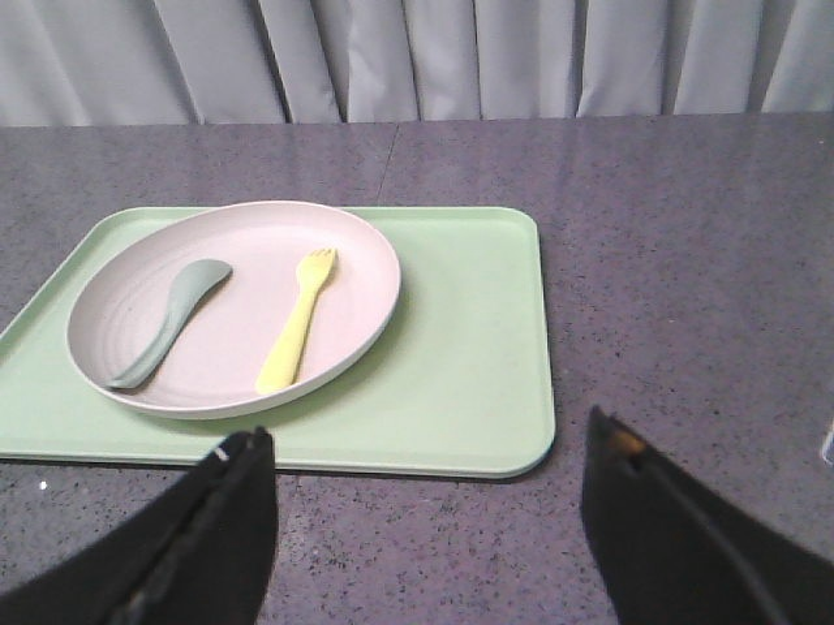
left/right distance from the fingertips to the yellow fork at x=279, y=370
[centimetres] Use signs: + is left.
+9.1
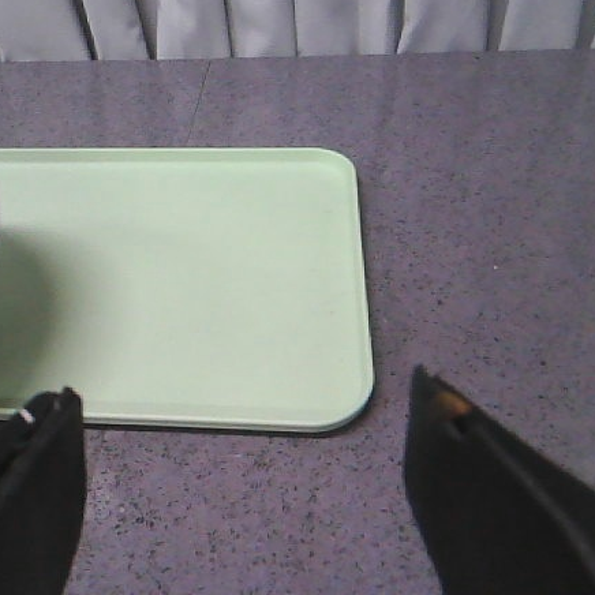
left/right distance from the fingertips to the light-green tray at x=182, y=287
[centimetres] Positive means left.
+3.5
